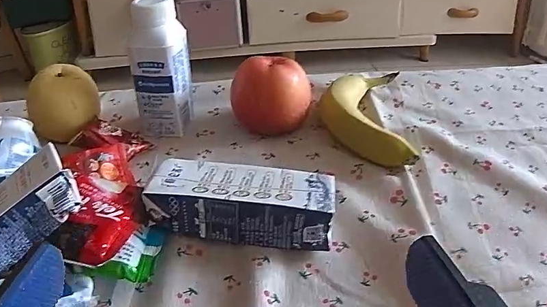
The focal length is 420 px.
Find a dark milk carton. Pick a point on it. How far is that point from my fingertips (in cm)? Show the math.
Where the fingertips would meet: at (241, 241), depth ≈ 12.9 cm
Dark milk carton: at (242, 203), depth ≈ 27.1 cm
Ahead = object depth - fingertip depth = 27.1 - 12.9 = 14.2 cm
Right of the fingertips ≈ 0.2 cm
Down from the fingertips ≈ 1.4 cm
Distance = √(ahead² + right² + down²) = √(14.2² + 0.2² + 1.4²) = 14.3 cm
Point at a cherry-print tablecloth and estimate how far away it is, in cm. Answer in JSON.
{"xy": [541, 166], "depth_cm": 32.1}
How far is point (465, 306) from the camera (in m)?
0.07
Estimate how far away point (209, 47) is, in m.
1.42
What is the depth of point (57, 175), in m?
0.24
